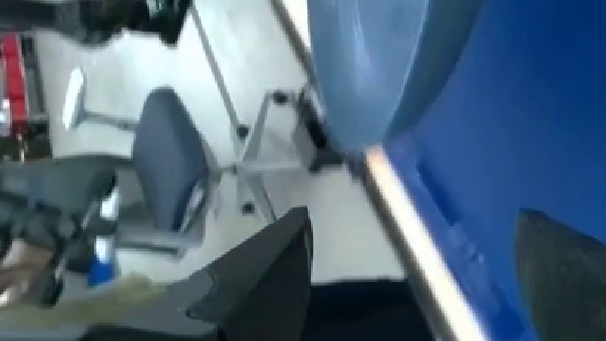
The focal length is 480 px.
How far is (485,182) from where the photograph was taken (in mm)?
353

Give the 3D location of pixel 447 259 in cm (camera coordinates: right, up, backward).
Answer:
(11.2, -6.8, -36.1)

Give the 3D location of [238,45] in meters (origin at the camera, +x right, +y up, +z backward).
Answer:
(-0.355, 0.711, -2.772)

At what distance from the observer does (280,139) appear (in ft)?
8.154

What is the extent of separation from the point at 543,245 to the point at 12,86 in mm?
5723

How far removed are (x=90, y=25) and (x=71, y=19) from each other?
1.02 inches

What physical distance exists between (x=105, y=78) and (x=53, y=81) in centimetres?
78.3

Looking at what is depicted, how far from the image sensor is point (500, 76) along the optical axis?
13.19 inches

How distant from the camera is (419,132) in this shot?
0.407m

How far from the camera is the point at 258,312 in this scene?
0.074m

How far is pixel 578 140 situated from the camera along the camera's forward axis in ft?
0.951

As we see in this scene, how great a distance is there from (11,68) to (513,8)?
18.291 ft

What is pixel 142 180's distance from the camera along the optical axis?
7.629 feet

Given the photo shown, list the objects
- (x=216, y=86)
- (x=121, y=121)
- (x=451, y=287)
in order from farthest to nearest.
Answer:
1. (x=216, y=86)
2. (x=121, y=121)
3. (x=451, y=287)

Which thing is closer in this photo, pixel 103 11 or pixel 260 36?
pixel 103 11

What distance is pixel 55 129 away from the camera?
5241 millimetres

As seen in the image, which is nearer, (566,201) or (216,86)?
(566,201)

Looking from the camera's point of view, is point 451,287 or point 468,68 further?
point 451,287

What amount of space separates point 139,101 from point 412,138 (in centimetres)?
399.0

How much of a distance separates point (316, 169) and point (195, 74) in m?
2.872

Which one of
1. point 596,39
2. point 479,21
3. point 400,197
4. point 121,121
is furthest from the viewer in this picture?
point 121,121

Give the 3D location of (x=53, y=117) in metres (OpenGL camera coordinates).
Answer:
(-2.521, 0.553, -5.308)

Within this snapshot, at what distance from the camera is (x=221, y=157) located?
9.643ft
